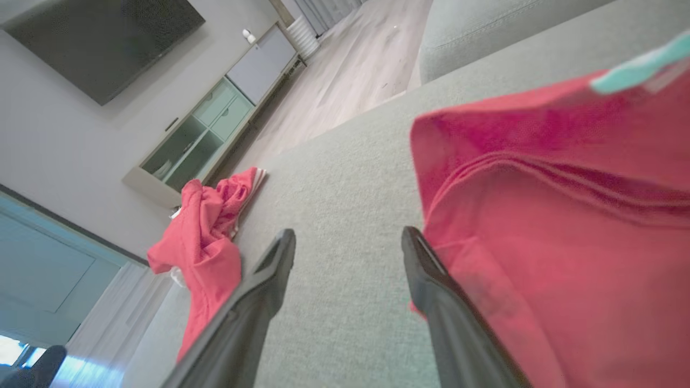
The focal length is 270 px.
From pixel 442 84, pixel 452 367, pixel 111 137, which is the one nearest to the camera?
pixel 452 367

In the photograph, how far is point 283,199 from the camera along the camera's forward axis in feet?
1.07

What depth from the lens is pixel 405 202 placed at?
0.623 feet

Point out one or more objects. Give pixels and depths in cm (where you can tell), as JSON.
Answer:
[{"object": "mounted flat television", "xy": [103, 38], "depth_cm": 171.8}, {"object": "low glass-fronted sideboard", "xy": [205, 135]}]

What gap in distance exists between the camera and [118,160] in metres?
1.81

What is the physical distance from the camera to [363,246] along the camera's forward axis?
0.19 meters

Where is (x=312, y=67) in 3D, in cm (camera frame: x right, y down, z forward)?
(-33.2, -149.0, 263.6)

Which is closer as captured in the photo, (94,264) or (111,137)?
(111,137)

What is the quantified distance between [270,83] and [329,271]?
2.64m

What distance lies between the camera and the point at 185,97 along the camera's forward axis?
220.6cm

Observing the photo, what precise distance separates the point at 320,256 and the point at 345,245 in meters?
0.03

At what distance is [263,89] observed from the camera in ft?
7.75

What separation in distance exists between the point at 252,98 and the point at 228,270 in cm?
235.3

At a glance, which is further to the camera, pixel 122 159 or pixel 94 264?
pixel 94 264

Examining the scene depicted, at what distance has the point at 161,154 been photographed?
5.910 ft

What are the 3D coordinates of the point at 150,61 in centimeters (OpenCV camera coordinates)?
(-147.3, -117.2, 194.5)

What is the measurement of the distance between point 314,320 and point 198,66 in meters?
2.87

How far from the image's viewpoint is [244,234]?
340mm
